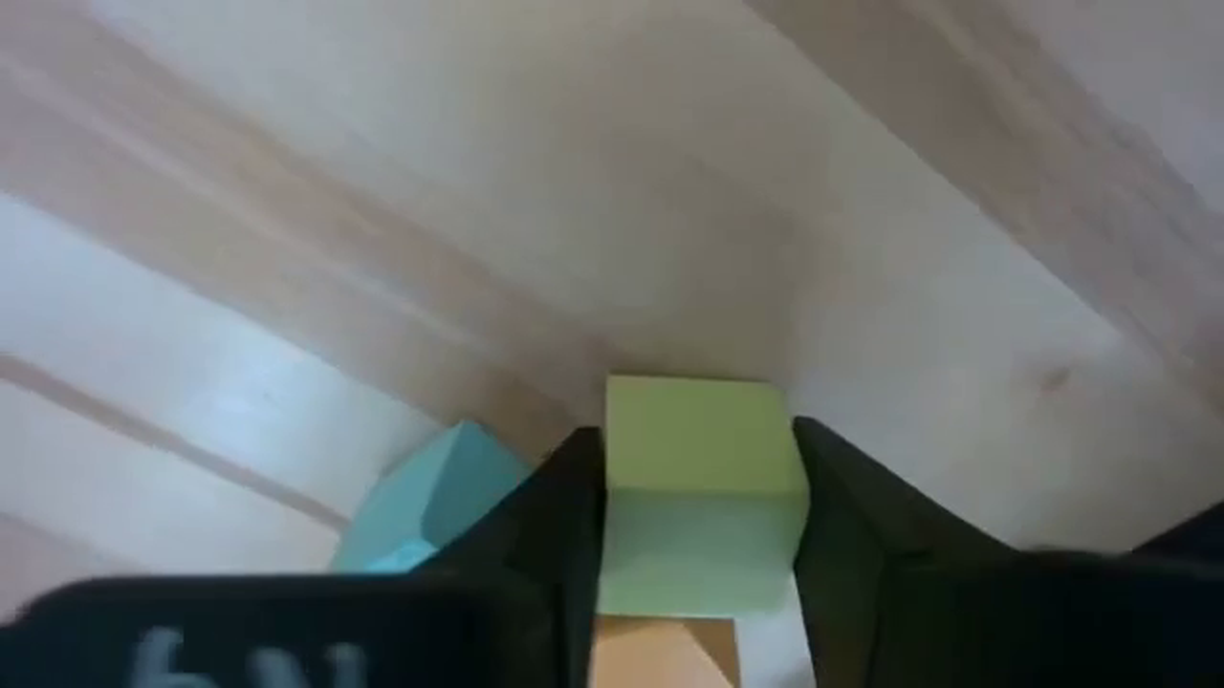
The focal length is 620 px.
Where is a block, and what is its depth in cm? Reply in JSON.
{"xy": [708, 478], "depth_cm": 9.0}
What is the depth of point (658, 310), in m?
0.11
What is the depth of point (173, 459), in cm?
13.9
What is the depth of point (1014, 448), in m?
0.12
